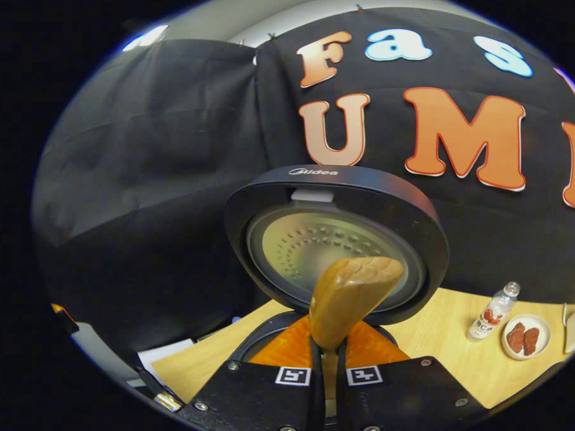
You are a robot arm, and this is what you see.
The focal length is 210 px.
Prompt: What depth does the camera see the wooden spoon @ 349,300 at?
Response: I'd say 3.0 in.

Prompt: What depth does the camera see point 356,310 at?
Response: I'd say 3.0 in.

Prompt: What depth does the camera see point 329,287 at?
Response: I'd say 3.1 in.

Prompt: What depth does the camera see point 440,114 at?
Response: I'd say 13.8 in.

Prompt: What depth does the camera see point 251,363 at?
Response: I'd say 2.6 in.

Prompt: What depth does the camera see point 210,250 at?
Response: I'd say 37.9 in.

